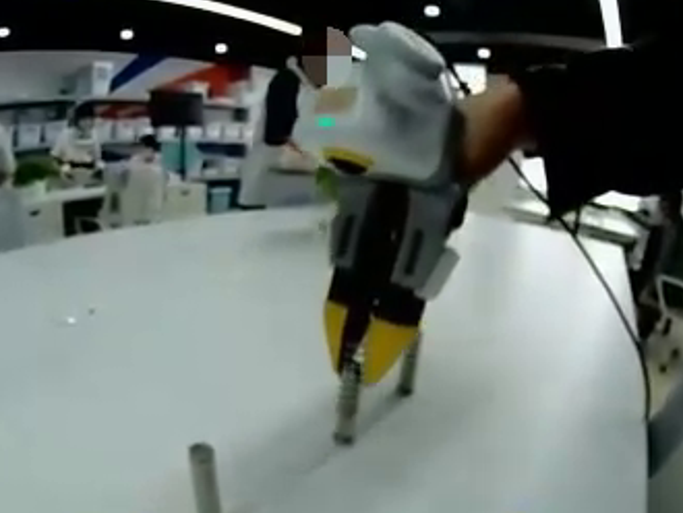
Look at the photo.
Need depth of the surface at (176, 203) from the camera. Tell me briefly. Estimated at 314.6 cm.
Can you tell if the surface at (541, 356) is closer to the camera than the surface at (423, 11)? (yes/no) Yes.
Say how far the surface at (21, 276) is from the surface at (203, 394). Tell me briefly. 57.4 cm or so.
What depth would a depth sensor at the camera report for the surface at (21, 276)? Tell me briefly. Roughly 64.4 cm from the viewpoint.
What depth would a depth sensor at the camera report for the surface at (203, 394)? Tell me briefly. Looks like 32.5 cm.
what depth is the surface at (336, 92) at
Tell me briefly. 21.0 cm or so.
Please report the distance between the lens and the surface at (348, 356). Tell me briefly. Close to 27.5 cm.
